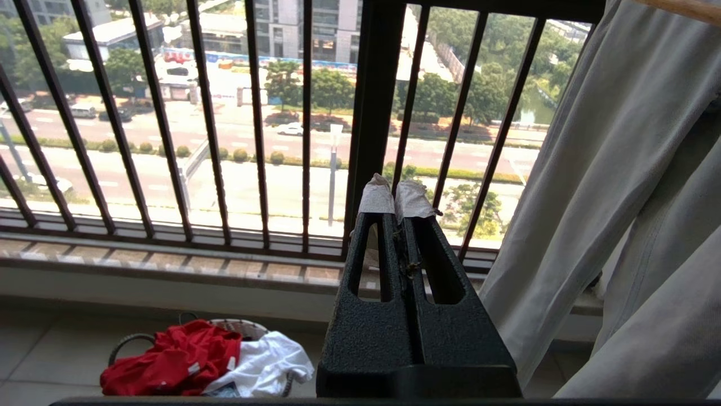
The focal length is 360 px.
Estimate the distance from the camera to the spot at pixel (466, 253). Report lengths in feet. Roughly is fine.
Answer: I'd estimate 4 feet.
